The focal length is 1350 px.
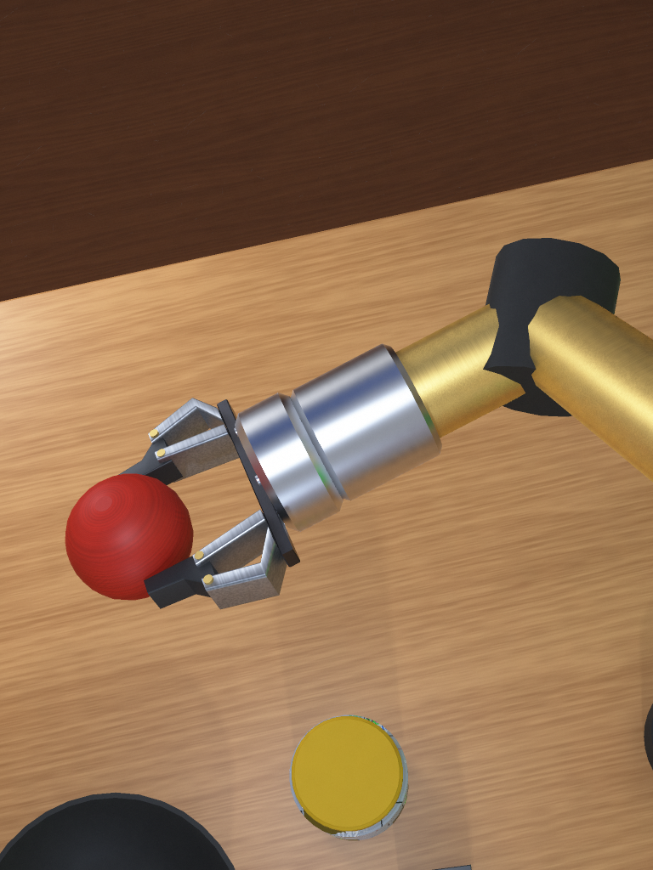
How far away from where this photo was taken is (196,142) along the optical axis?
201.4 cm

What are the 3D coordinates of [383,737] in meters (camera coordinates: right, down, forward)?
(0.031, 0.166, 0.738)

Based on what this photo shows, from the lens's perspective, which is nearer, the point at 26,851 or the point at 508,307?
the point at 508,307

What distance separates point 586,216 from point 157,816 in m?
0.490

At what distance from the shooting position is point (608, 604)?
84.9 centimetres

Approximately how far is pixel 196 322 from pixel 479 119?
1.182 metres

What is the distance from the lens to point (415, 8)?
2065 mm

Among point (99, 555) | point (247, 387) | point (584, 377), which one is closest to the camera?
point (584, 377)

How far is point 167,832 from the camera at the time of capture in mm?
797

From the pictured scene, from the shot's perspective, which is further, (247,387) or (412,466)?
(247,387)

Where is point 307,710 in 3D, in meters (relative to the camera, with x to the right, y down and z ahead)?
(-0.012, 0.172, 0.839)

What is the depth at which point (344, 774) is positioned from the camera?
73.3cm

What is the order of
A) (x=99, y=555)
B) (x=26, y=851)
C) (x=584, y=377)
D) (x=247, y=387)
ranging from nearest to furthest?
1. (x=584, y=377)
2. (x=99, y=555)
3. (x=26, y=851)
4. (x=247, y=387)

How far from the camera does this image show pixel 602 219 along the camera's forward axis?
93.3cm

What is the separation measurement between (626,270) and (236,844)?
0.456 metres

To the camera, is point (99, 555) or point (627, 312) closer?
point (99, 555)

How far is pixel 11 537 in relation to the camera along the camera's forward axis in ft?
2.909

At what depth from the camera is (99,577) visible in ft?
2.042

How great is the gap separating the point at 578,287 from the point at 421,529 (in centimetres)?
28.7

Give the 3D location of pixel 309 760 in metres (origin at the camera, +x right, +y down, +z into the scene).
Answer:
(-0.010, 0.178, 0.736)

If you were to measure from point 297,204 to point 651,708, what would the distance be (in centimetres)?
128.4

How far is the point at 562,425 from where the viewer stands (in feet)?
2.913

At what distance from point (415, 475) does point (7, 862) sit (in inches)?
13.57
